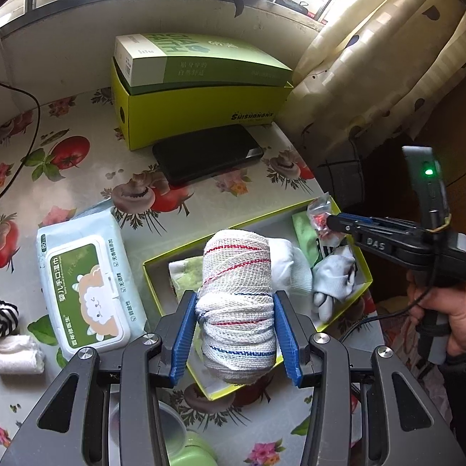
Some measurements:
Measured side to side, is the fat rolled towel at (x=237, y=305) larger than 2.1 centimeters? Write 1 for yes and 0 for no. 1
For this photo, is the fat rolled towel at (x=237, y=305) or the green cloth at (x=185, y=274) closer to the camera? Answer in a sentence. The fat rolled towel at (x=237, y=305) and the green cloth at (x=185, y=274) differ in depth, and the closer of them is the fat rolled towel.
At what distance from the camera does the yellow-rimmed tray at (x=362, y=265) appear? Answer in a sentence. From the lens, the yellow-rimmed tray at (x=362, y=265) is about 29.5 centimeters away.
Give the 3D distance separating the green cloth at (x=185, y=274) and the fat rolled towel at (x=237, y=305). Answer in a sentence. A straight line from the green cloth at (x=185, y=274) to the fat rolled towel at (x=237, y=305) would be 11.2 centimeters long.
